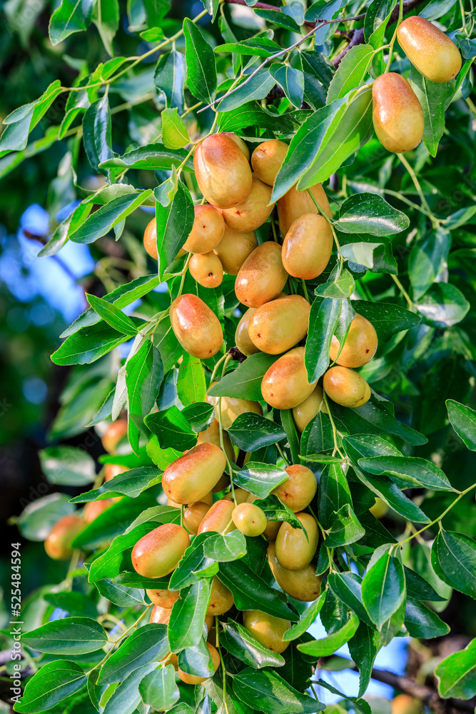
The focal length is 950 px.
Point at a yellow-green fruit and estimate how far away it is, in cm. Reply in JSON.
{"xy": [396, 113], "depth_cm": 40.0}
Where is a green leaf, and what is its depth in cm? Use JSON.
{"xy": [199, 63], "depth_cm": 46.7}
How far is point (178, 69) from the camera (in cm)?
57.7
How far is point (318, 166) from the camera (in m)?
0.40
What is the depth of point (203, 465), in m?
0.43
